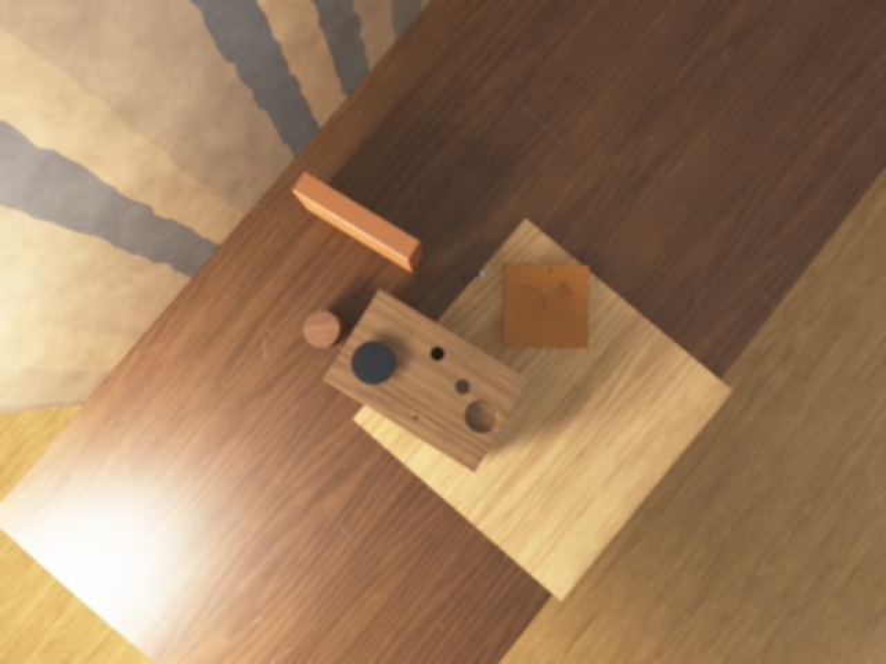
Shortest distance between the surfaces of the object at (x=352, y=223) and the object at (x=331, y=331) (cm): 9.8
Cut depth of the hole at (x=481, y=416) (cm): 0.8
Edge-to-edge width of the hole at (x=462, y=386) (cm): 1.7
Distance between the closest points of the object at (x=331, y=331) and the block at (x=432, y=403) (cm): 1.9
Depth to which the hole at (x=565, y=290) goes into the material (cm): 0.6
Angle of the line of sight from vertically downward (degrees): 4
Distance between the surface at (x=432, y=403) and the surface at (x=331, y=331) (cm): 15.4
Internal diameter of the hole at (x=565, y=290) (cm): 1.9
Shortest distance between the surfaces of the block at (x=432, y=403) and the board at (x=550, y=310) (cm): 2.4
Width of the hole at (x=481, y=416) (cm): 3.8
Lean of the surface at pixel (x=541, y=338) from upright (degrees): 89
